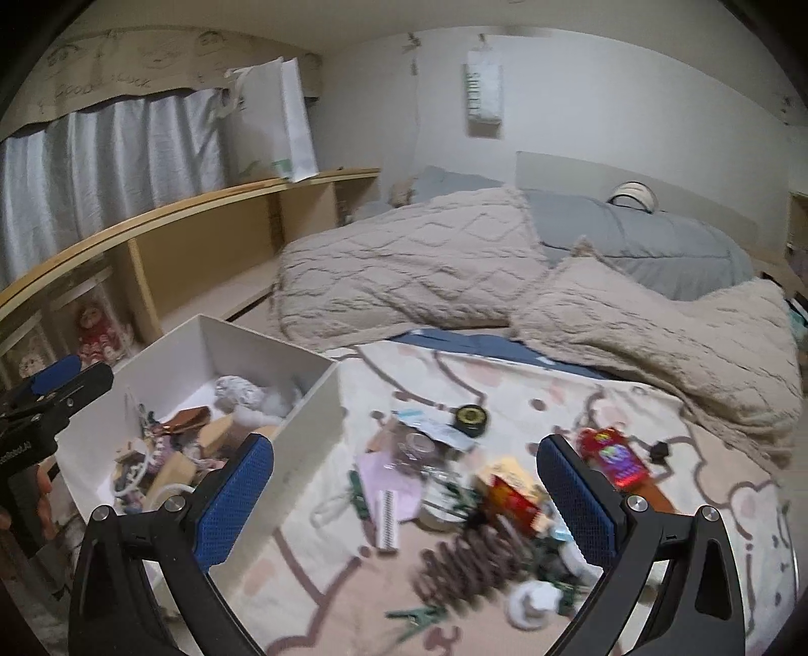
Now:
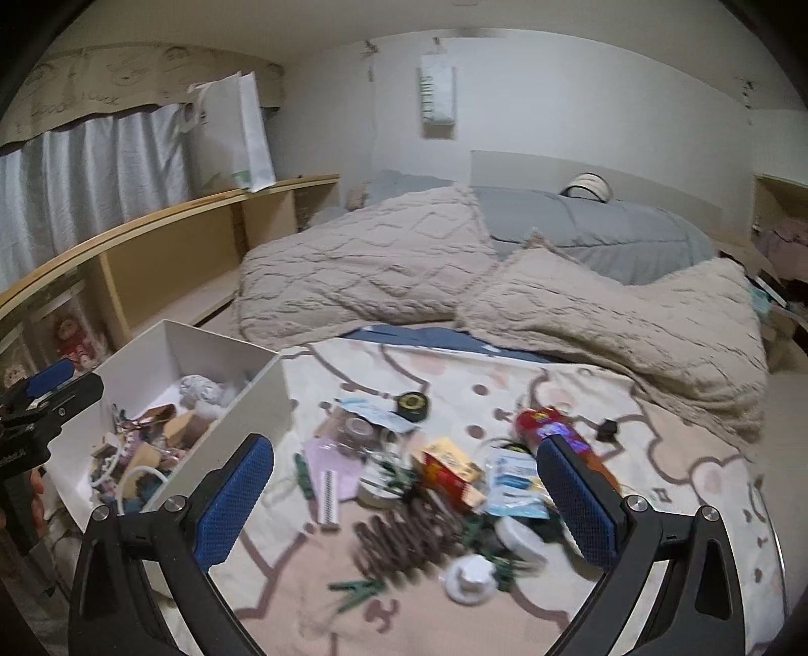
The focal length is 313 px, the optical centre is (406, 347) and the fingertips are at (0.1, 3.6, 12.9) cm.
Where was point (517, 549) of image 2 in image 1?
[582, 575]
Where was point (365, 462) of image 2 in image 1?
[425, 482]
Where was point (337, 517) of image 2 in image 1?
[397, 541]
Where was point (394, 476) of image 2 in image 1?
[458, 498]
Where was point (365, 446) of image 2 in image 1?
[427, 465]
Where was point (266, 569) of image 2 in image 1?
[316, 594]
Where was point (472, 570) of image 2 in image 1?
[540, 597]
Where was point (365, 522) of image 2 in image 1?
[433, 549]
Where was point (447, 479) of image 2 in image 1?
[518, 504]
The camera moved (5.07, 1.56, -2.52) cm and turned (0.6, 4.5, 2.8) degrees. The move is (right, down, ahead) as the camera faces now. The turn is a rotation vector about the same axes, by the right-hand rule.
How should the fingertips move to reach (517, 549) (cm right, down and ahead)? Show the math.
In image 1: (582, 575)
Lens distortion: too large to triangulate
Depth by eye ≈ 22.2 cm
Right of the camera ≈ 9.8 cm
Down from the camera ≈ 17.9 cm
From the fingertips = (right, down, depth) - fingertips = (9.8, 17.9, 22.2) - (0.1, 3.6, 12.9) = (9.7, 14.3, 9.3) cm
Between the fingers? no
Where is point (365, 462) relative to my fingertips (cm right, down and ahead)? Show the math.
In image 1: (425, 482)
Lens distortion: too large to triangulate
Depth by eye ≈ 34.4 cm
Right of the camera ≈ -4.8 cm
Down from the camera ≈ 13.4 cm
From the fingertips = (right, down, depth) - fingertips = (-4.8, 13.4, 34.4) - (0.1, 3.6, 12.9) = (-4.9, 9.8, 21.5) cm
Between the fingers? no
